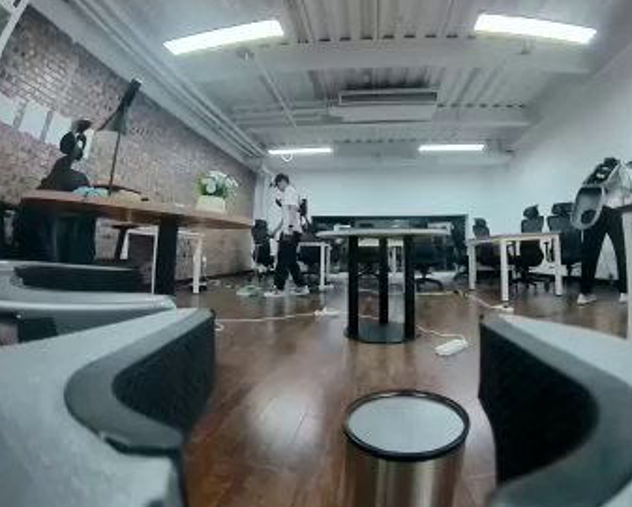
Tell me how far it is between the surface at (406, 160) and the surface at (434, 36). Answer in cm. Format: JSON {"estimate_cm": 286.2}
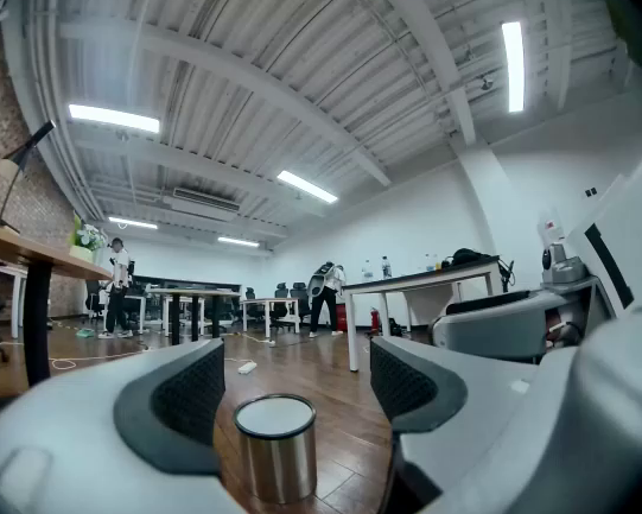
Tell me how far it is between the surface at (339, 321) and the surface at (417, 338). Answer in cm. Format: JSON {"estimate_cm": 172.5}
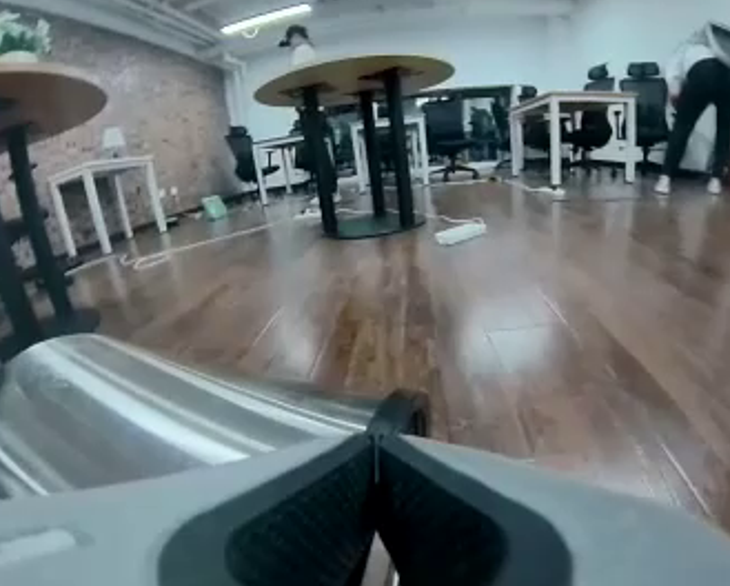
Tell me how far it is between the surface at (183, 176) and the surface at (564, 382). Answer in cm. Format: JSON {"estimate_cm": 491.5}
